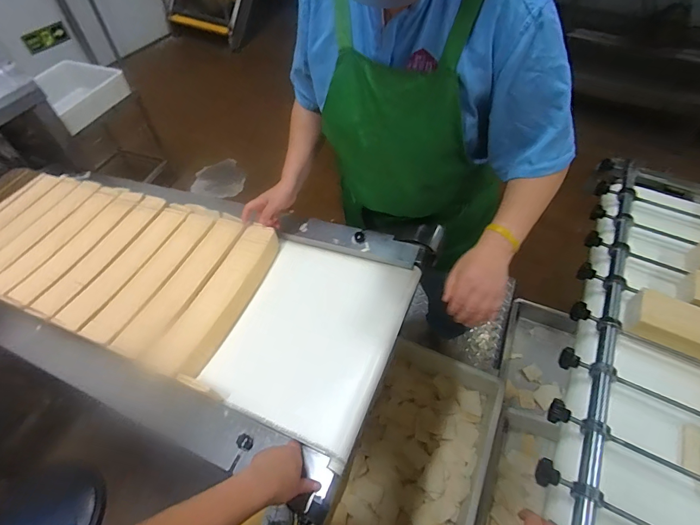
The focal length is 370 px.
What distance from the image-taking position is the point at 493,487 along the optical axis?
1.258m

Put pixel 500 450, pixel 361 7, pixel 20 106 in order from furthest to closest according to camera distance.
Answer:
pixel 500 450
pixel 20 106
pixel 361 7

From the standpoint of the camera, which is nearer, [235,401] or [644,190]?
[235,401]

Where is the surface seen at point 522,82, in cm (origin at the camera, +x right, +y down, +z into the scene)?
(26.8, -28.1, 57.5)

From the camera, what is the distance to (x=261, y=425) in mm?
622

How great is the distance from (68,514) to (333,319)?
55.74 inches

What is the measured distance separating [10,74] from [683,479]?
1769 millimetres

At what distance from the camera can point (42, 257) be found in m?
0.922

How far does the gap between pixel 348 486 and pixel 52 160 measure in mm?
1495

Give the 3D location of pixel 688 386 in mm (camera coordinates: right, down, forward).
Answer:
(592, 217, 647)

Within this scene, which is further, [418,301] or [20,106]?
[418,301]

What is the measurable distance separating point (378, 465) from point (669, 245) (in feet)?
3.123

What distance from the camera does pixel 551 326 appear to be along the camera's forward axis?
1.654 metres

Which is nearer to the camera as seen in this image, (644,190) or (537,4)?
(537,4)

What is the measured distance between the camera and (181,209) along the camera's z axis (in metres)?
0.971

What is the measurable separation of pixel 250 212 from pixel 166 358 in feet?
1.176

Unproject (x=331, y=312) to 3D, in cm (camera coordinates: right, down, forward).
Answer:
(-4.0, 10.8, 79.2)

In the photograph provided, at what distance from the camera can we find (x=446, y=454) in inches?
48.01

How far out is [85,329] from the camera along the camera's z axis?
759 millimetres

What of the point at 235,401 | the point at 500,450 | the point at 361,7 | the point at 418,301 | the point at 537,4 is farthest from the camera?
the point at 418,301

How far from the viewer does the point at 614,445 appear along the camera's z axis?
0.736 m

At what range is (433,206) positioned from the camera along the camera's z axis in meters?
0.816

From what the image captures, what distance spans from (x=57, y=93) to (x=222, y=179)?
37.25 inches
